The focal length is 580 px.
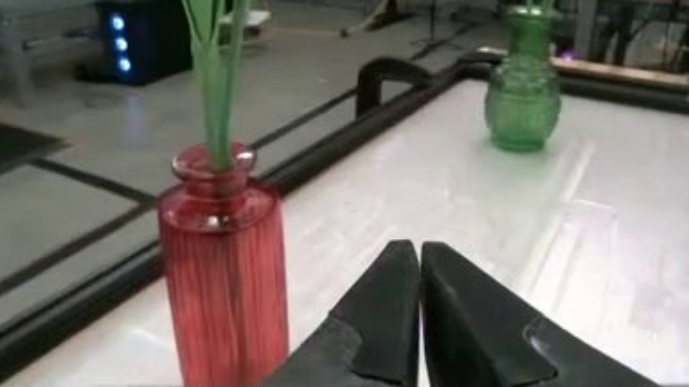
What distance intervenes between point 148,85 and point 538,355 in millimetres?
3787

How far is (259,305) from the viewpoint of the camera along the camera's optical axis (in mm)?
262

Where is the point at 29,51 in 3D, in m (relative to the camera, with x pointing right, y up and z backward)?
(-1.804, 0.817, -3.353)

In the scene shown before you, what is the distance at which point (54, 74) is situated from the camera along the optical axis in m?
3.671

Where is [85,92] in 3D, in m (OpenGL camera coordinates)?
(-1.531, 0.598, -3.469)

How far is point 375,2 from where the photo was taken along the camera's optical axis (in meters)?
5.248

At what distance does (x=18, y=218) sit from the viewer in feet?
7.086

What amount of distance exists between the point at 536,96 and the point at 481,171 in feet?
0.300

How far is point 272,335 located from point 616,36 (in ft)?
7.691

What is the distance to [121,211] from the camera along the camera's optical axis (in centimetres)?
221.0

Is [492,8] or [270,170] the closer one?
[270,170]

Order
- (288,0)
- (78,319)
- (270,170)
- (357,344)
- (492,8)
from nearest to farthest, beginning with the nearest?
(357,344) → (78,319) → (270,170) → (492,8) → (288,0)

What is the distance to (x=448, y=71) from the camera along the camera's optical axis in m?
0.775

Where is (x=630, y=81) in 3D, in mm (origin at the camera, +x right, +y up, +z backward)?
(375, 146, -744)

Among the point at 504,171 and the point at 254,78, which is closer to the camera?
the point at 504,171

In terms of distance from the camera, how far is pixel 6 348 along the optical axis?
325 mm

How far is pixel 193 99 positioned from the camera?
3.354m

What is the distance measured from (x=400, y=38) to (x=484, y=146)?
13.795ft

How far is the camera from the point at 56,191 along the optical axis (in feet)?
7.696

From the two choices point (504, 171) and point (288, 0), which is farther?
point (288, 0)

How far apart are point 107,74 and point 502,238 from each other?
366.1 centimetres

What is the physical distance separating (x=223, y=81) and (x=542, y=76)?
407 mm

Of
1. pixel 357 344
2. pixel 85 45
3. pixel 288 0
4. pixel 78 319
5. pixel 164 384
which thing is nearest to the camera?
pixel 357 344
